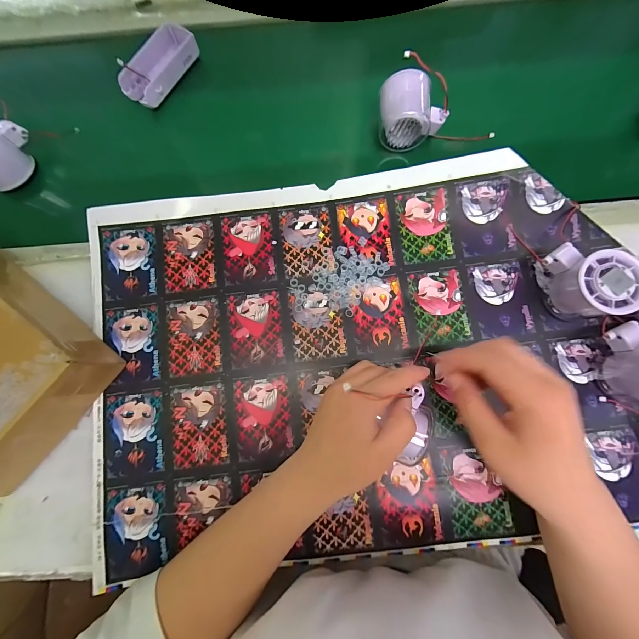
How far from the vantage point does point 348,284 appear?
0.308 metres

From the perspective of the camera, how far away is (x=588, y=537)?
0.182 metres

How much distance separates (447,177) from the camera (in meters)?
0.315

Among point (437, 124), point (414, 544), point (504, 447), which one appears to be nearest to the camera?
point (504, 447)

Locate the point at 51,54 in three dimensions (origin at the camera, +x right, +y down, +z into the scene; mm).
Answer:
(-493, -487, 518)

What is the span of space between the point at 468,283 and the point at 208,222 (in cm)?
30.1

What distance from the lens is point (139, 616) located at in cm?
21.8

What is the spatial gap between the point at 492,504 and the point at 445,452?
61 millimetres

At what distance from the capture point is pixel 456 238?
0.317 m

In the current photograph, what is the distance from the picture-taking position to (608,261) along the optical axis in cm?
25.7

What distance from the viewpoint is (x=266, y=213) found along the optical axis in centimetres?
32.6

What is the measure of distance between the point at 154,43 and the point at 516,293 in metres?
0.546

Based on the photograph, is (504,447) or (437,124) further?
(437,124)

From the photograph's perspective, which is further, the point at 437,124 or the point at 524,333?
the point at 437,124

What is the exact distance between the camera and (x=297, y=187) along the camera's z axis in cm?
32.9

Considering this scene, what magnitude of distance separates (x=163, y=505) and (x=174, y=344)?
6.27 inches

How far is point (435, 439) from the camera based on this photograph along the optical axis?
285 mm

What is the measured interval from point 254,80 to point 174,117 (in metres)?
0.149

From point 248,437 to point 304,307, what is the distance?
0.481 feet

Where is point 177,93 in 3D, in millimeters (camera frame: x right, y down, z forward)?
(-200, -318, 398)

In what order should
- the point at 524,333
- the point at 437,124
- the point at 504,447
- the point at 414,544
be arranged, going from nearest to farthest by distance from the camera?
the point at 504,447 < the point at 414,544 < the point at 524,333 < the point at 437,124

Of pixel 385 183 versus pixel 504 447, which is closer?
pixel 504 447

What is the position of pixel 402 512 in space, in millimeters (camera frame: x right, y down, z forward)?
(79, 185, 271)
